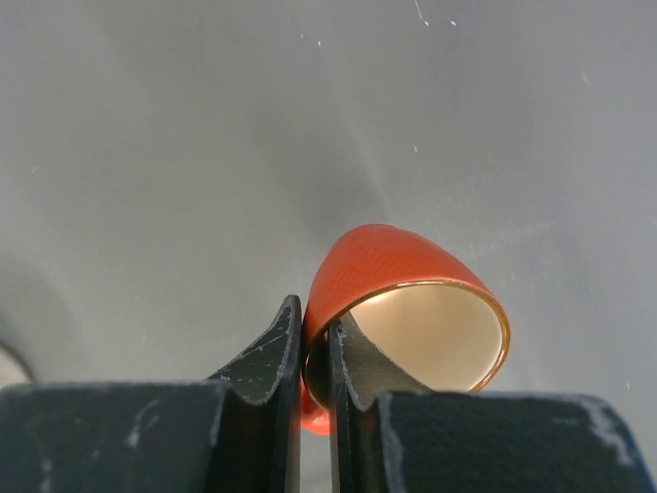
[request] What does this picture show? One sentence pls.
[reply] A wrist-camera view of a dark gripper pinching the wall of a red-orange cup over a scuffed grey surface.
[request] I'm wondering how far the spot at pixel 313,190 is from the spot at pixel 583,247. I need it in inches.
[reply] 5.8
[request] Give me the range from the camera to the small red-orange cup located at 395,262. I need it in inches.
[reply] 4.6
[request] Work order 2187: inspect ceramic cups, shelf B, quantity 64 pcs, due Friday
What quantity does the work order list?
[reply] 64 pcs
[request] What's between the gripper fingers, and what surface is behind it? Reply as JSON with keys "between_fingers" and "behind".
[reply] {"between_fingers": "red-orange cup", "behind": "grey surface"}
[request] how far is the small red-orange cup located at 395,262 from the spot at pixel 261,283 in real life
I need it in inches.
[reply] 5.0
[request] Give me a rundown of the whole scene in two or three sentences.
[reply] A dark two-fingered gripper is holding a red-orange cup by its side, with the cup tilted so its pale interior and gold-colored rim show. Below is a plain grey surface with some small light marks and scratches. Part of a pale, rounded object is visible at the left edge.
